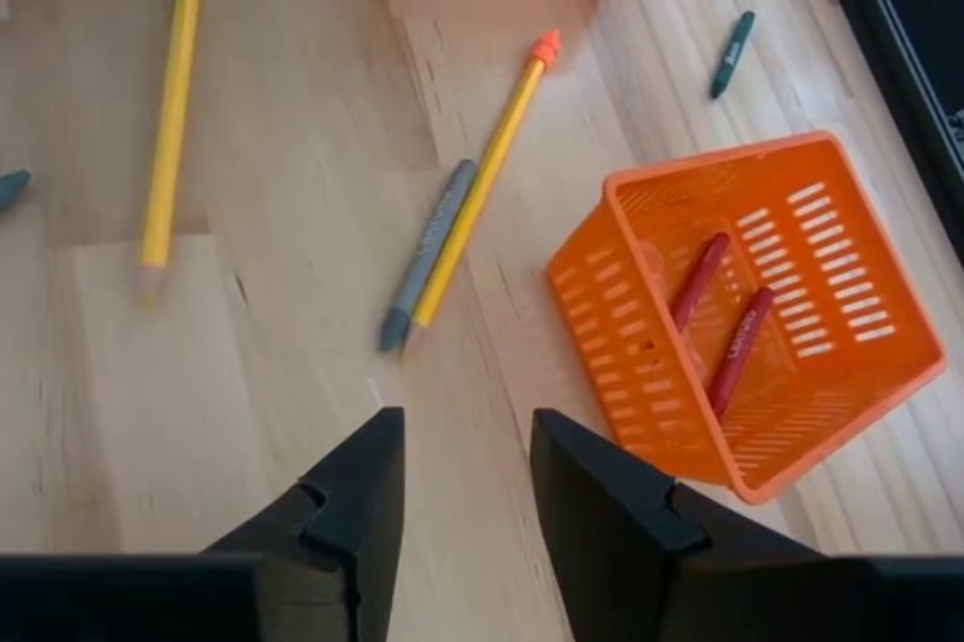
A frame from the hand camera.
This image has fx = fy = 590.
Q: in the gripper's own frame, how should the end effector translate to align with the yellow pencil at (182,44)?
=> Left 9 centimetres; up 8 centimetres.
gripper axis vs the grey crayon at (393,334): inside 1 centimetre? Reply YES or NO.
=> NO.
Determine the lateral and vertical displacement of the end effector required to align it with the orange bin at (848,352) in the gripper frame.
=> Right 19 centimetres; down 5 centimetres.
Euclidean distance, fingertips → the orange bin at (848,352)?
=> Approx. 25 centimetres.
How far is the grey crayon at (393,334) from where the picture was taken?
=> Approx. 20 centimetres.
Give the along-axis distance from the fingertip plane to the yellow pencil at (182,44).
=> Approx. 13 centimetres.
